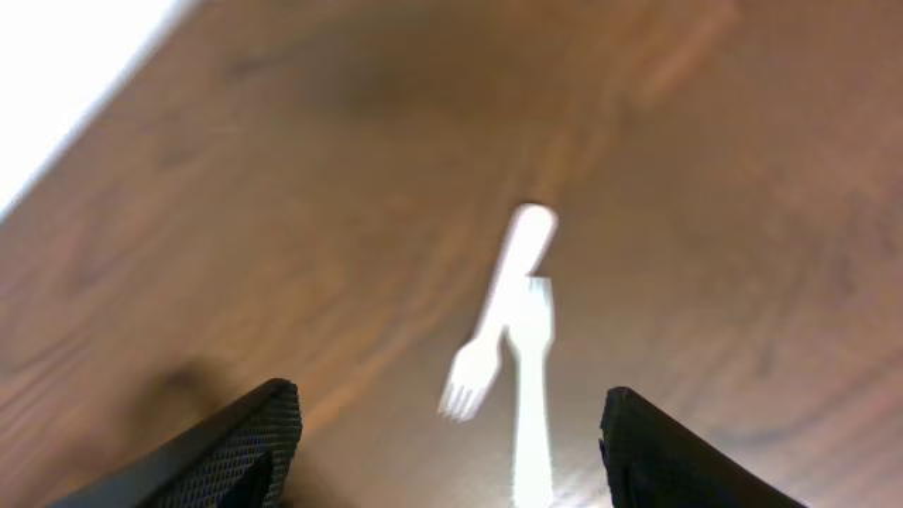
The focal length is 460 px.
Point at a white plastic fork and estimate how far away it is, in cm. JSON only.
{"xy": [531, 226], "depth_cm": 32.9}
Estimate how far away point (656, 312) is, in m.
0.311
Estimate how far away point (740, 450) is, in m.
0.297
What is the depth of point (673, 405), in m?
0.306
